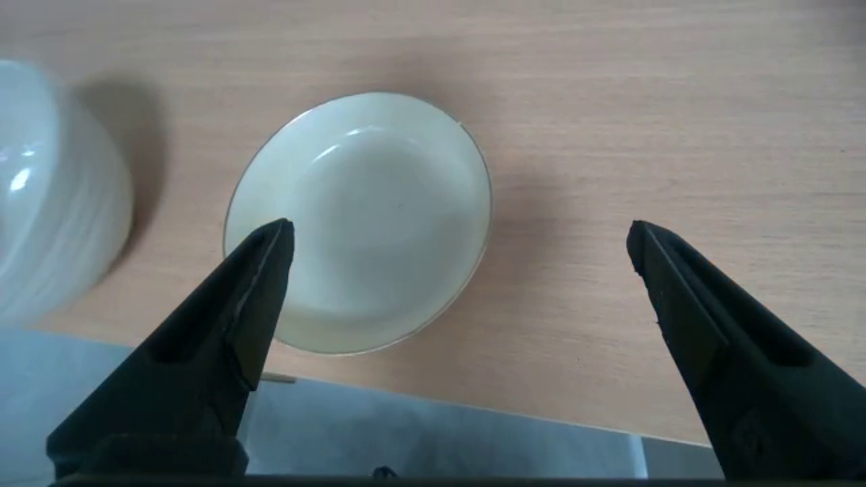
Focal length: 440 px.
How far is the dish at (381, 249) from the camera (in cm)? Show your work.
Actual size ≈ 12.8 cm
Edge pixels: (297, 116), (429, 323)
Apparent size = √((429 - 297)² + (323 - 116)²) = 246 px
Depth = focal length × actual size / apparent size = 440 × 12.8 / 246 = 22.9 cm
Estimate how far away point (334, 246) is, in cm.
23.0
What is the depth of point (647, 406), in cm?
17.7
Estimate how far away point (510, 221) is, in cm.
21.9
